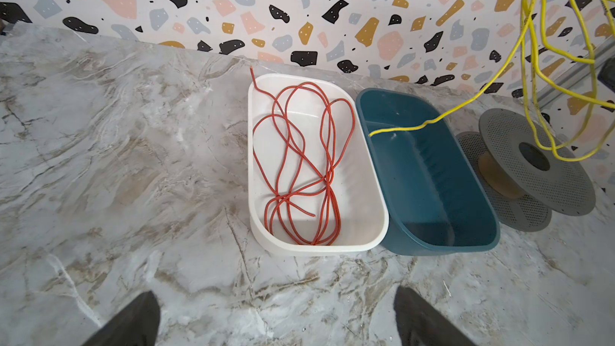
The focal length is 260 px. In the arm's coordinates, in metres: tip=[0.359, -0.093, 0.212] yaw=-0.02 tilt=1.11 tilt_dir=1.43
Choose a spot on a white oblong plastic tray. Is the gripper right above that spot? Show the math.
White oblong plastic tray: pixel (361, 204)
Where the gripper would land: (228, 343)
Error right in the image ≈ 0.156 m
Error up in the image ≈ 0.140 m
Image right, in the arm's axes = (cos(yaw), sin(yaw)) = (cos(-0.02), sin(-0.02)) = (1.000, -0.020)
Image up, in the arm's axes = (-sin(yaw), cos(yaw)) = (0.020, 1.000)
Move = error right × image right + error up × image up = 0.156 × (1.000, -0.020) + 0.140 × (0.020, 1.000) = (0.159, 0.137) m
Target = tip + move = (0.359, -0.093) + (0.159, 0.137) = (0.518, 0.044) m
Distance to move = √(0.159² + 0.137²) = 0.210 m
Lined up (within 0.02 m)? 0.210 ≥ 0.02, so no
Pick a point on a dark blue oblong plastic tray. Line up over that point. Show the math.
Dark blue oblong plastic tray: pixel (439, 207)
Where the gripper would land: (228, 343)
Error right in the image ≈ 0.307 m
Error up in the image ≈ 0.163 m
Image right, in the arm's axes = (cos(yaw), sin(yaw)) = (cos(-0.02), sin(-0.02)) = (1.000, -0.020)
Image up, in the arm's axes = (-sin(yaw), cos(yaw)) = (0.020, 1.000)
Move = error right × image right + error up × image up = 0.307 × (1.000, -0.020) + 0.163 × (0.020, 1.000) = (0.310, 0.157) m
Target = tip + move = (0.359, -0.093) + (0.310, 0.157) = (0.669, 0.064) m
Distance to move = √(0.310² + 0.157²) = 0.347 m
Lined up already (within 0.02 m)? 0.347 ≥ 0.02, so no
